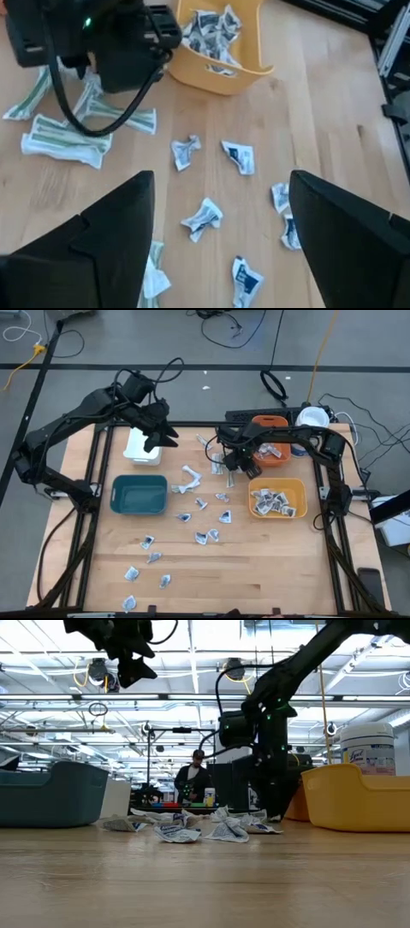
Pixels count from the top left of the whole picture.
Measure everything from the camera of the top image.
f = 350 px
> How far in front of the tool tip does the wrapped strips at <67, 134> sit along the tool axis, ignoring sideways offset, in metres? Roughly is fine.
0.25 m.
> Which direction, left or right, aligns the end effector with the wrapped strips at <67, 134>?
Left.
